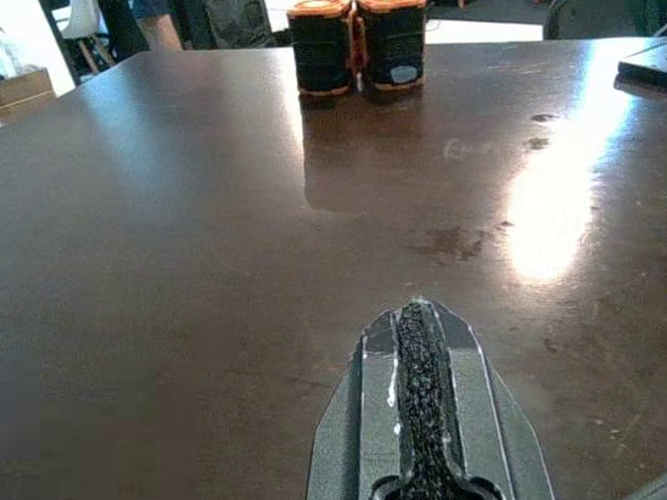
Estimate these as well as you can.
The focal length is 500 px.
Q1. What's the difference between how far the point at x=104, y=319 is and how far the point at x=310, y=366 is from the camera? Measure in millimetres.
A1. Something like 42 millimetres.

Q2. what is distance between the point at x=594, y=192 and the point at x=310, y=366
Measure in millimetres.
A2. Around 224 millimetres, point to point.

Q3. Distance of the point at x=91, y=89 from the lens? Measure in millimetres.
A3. About 613 millimetres.

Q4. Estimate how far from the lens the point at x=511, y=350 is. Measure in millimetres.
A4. Close to 217 millimetres.

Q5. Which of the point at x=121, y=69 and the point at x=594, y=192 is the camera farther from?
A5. The point at x=121, y=69 is the more distant one.

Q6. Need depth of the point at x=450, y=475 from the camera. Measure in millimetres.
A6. The depth is 66 millimetres.

